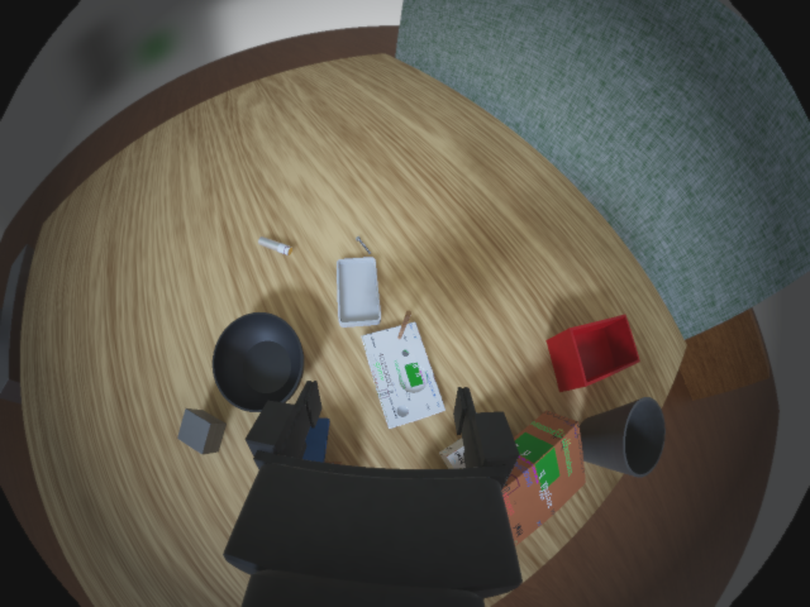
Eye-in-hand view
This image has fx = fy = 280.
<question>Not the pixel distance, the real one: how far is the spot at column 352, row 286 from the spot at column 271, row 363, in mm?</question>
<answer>Roughly 115 millimetres</answer>
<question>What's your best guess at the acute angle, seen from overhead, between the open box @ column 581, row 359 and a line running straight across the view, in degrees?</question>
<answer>Roughly 10°</answer>
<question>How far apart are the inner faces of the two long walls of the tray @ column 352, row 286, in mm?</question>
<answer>Roughly 38 millimetres</answer>
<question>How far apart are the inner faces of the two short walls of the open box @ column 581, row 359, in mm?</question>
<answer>Roughly 103 millimetres</answer>
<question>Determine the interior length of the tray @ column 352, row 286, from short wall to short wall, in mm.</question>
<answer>Roughly 70 millimetres</answer>
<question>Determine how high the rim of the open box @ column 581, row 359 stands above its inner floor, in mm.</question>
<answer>Roughly 42 millimetres</answer>
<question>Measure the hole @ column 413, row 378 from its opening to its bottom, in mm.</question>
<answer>Roughly 3 millimetres</answer>
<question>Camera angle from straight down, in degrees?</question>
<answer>Roughly 24°</answer>
